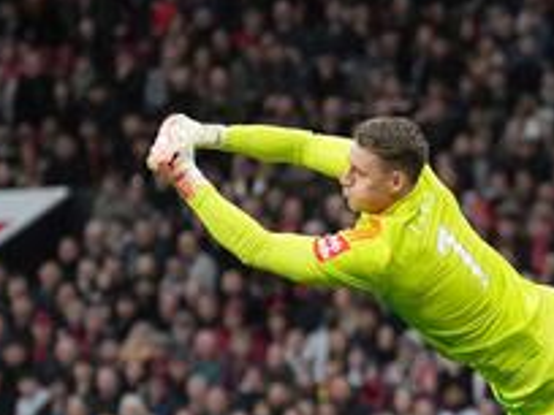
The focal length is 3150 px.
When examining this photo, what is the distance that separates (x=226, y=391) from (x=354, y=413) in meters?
1.19

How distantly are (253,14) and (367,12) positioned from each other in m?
1.12

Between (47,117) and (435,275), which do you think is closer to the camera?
(435,275)

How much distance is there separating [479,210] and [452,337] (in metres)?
13.7

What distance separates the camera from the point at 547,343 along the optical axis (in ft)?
39.4

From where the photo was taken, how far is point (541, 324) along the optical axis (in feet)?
39.5

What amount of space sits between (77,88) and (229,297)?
4160mm

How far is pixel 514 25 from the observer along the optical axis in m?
28.0

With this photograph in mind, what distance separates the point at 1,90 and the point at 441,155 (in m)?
4.95

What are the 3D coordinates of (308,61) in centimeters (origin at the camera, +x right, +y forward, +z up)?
(28, 2815, 131)

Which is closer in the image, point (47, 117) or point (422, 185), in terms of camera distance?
point (422, 185)

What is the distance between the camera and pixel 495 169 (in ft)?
86.3

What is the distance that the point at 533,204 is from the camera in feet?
83.6

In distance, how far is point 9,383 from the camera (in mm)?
25516

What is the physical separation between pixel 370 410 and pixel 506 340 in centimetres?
1199

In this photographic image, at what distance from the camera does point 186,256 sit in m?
26.2

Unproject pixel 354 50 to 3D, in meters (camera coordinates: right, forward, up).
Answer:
(0.70, 28.34, 1.42)

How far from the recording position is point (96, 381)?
25.0 metres

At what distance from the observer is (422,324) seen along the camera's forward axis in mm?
11905

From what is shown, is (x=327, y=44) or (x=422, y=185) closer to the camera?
(x=422, y=185)

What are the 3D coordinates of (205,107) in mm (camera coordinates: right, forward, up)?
(-645, 28189, 901)
